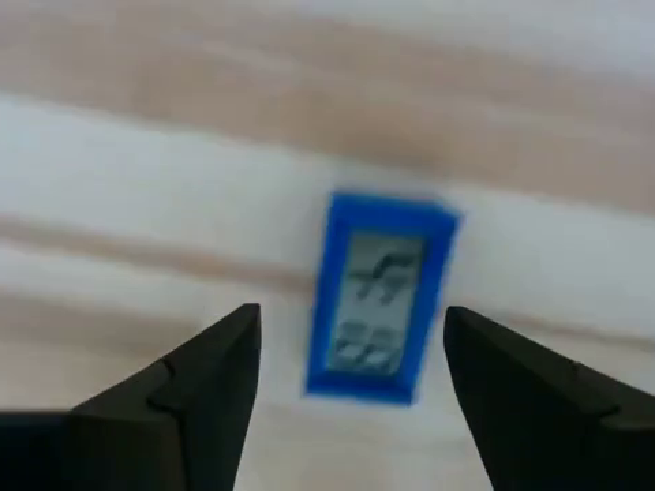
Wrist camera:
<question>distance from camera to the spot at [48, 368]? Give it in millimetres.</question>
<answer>around 142 millimetres</answer>
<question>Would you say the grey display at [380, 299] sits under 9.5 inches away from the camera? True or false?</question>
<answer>true</answer>
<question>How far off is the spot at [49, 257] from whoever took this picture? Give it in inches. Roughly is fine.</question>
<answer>around 5 inches</answer>
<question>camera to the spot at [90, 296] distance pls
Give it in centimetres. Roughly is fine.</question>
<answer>around 13 centimetres</answer>
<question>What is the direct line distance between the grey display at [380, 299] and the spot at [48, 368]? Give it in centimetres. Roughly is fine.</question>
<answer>around 11 centimetres</answer>
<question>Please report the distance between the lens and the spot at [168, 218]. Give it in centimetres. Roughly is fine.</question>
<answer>around 13 centimetres</answer>
